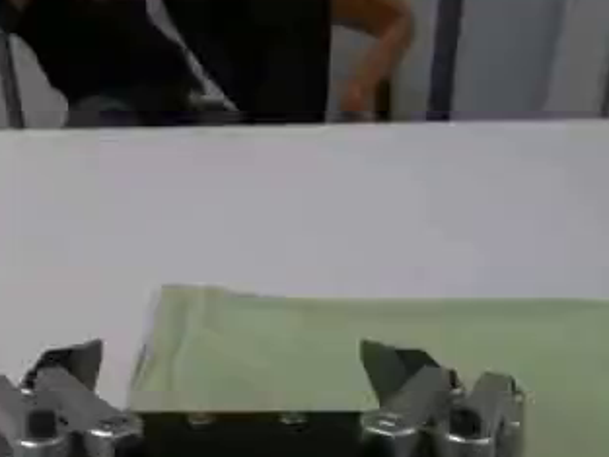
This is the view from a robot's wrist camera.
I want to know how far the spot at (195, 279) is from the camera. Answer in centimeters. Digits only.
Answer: 38.7
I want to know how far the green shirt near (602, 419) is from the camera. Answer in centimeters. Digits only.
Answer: 30.9
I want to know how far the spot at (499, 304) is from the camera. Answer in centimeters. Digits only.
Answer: 37.8
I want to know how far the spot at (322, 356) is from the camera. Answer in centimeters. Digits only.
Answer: 33.3
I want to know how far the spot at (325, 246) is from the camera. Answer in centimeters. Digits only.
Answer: 42.3
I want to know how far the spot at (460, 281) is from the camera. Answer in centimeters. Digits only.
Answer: 39.8
